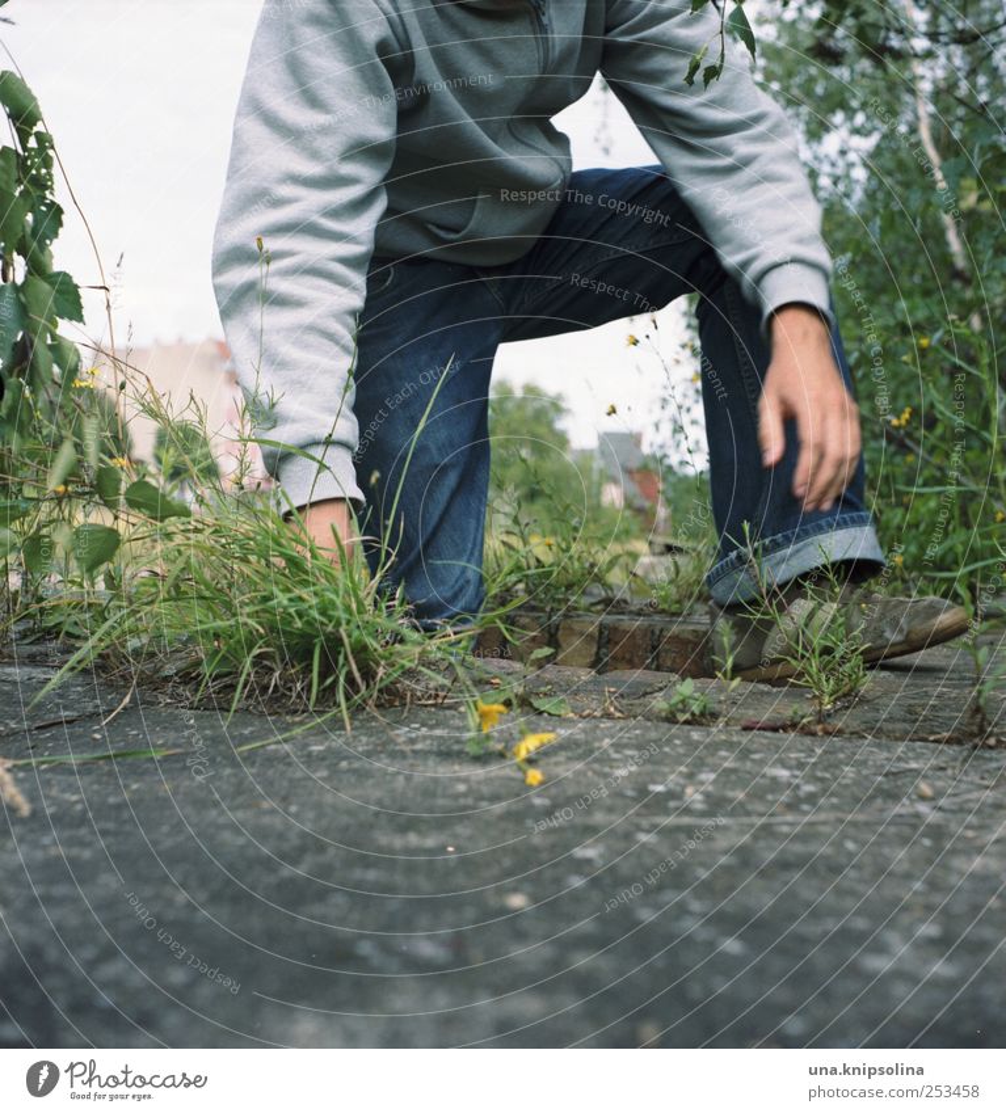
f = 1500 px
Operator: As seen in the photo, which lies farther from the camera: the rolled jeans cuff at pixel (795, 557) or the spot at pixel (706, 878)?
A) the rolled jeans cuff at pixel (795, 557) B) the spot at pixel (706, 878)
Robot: A) the rolled jeans cuff at pixel (795, 557)
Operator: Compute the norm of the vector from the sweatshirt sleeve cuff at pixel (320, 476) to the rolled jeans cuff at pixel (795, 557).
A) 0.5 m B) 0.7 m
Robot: A) 0.5 m
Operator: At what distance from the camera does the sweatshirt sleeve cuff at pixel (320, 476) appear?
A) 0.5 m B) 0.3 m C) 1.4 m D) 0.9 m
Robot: C) 1.4 m
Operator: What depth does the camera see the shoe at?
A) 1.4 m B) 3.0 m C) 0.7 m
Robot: A) 1.4 m
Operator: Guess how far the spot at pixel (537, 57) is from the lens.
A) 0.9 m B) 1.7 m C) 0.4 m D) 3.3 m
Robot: B) 1.7 m
